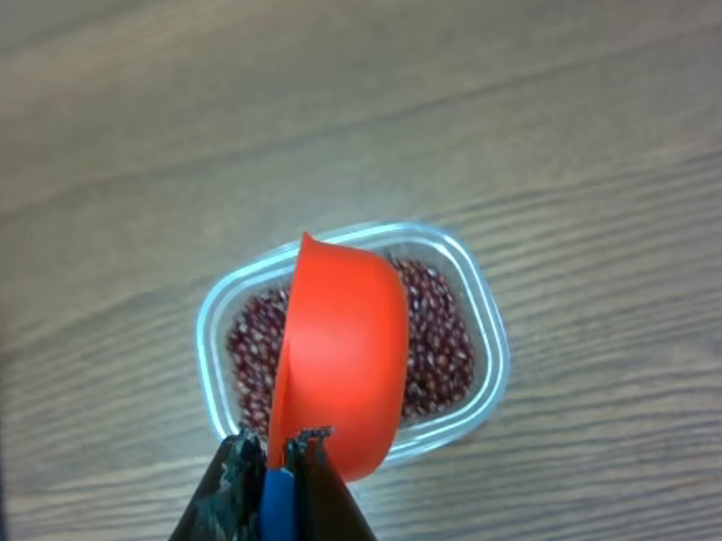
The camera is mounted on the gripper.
<question>Which object has the greater depth, the red scoop at pixel (341, 354) or point (673, 52)? Answer in a sentence.</question>
<answer>I'd go with point (673, 52).</answer>
<question>Which object has the greater depth, point (58, 25) or point (112, 336)? Answer in a sentence.</question>
<answer>I'd go with point (58, 25).</answer>
<question>What's the distance to point (98, 402) from the camera position? Answer in a sentence.</question>
<answer>I'd estimate 35.5 cm.</answer>
<question>please estimate depth for point (600, 229)
Tell me briefly.</question>
<answer>Approximately 36.7 cm.</answer>
